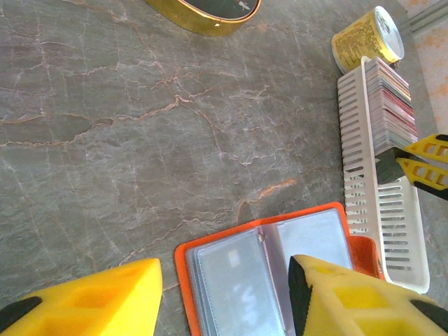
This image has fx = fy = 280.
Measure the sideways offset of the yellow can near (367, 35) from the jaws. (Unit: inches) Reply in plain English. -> Compared with the fingertips, the yellow can near (367, 35) sits off to the side by 7.1 in to the right.
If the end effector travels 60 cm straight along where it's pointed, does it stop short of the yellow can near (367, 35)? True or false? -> false
